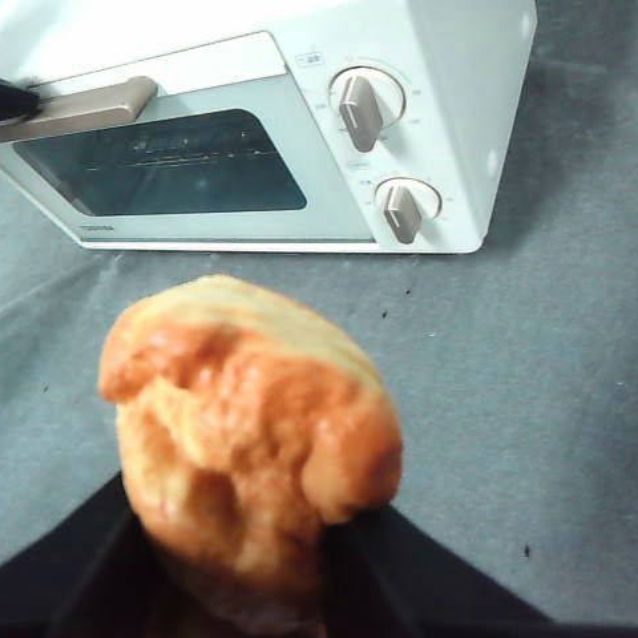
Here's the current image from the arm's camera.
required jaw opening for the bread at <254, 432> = 4 centimetres.
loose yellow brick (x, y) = Not in the image.
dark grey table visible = 1.
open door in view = 0.
